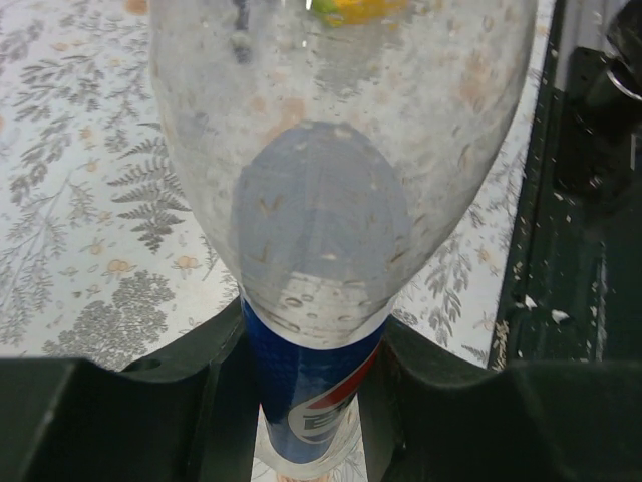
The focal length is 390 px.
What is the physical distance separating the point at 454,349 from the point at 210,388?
0.293 m

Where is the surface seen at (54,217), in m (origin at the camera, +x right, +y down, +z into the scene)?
(-0.237, -0.025, 0.357)

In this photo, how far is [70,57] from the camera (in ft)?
1.414

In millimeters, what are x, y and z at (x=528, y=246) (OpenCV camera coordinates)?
(201, 2, 365)

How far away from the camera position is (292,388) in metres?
0.096

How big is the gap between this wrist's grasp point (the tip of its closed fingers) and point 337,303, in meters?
0.083

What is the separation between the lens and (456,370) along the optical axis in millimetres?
71

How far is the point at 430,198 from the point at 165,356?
6.0cm

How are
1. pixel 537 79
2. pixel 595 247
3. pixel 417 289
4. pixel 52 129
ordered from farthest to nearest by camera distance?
pixel 537 79 → pixel 52 129 → pixel 595 247 → pixel 417 289

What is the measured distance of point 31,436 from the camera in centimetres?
3.1

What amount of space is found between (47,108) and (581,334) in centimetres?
55.4

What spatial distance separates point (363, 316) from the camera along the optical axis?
0.235 feet

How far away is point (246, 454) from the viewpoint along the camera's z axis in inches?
4.17

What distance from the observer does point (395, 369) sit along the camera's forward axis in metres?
0.075

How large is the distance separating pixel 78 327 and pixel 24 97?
0.263 metres

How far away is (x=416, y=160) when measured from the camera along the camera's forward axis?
0.056 meters

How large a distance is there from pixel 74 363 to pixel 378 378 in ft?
0.205

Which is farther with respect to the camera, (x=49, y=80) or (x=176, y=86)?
(x=49, y=80)

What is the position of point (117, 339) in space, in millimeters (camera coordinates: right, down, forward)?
(-159, 77, 317)

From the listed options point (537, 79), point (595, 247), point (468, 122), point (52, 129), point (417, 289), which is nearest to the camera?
point (468, 122)

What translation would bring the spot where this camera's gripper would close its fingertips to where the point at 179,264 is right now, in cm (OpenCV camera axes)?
(-11.6, -0.1, 19.4)

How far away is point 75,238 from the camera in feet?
1.147

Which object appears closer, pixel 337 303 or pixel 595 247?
pixel 337 303

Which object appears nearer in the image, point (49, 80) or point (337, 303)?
point (337, 303)

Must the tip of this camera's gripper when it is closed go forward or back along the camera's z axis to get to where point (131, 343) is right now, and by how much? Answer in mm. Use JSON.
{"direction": "forward", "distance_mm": 167}

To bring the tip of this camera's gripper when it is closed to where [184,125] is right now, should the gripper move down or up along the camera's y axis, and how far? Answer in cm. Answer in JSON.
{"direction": "up", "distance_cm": 3.7}

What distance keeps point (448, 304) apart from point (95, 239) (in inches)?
12.46
